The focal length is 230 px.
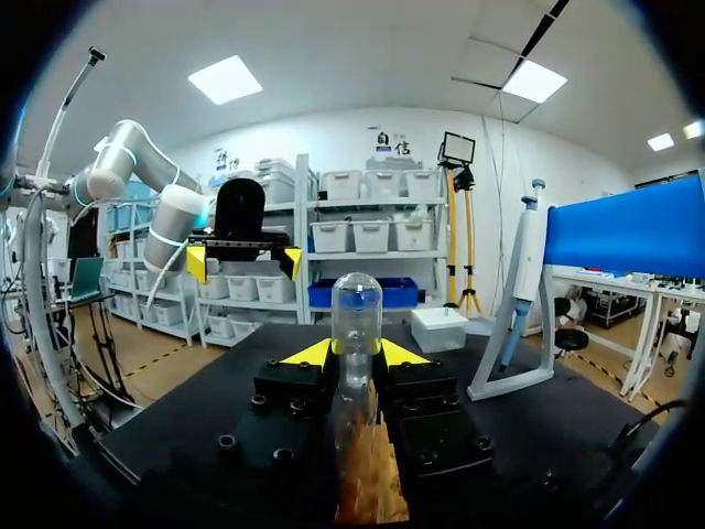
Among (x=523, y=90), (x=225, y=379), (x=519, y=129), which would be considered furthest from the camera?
(x=519, y=129)

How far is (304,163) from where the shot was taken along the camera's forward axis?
1802 millimetres

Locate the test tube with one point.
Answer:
(355, 332)

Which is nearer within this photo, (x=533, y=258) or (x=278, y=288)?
(x=533, y=258)

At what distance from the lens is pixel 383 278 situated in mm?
2309

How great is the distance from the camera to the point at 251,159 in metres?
2.399

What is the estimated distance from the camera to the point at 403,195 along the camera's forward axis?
1.840 metres

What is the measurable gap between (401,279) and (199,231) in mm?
2069

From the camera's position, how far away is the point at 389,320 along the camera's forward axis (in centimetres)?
211.8

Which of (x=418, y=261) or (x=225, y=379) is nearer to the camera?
(x=225, y=379)

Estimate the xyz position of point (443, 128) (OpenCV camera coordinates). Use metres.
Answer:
(0.984, -1.466, 2.232)

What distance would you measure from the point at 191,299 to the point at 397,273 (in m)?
2.365

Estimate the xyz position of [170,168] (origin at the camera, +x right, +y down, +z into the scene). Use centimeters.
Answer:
(-53.6, -25.5, 46.9)

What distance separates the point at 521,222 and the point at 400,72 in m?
2.183

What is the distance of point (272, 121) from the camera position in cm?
237.9

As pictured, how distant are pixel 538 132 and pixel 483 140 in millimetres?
1085

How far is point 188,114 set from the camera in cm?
183.2

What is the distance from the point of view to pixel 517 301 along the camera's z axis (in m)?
0.210
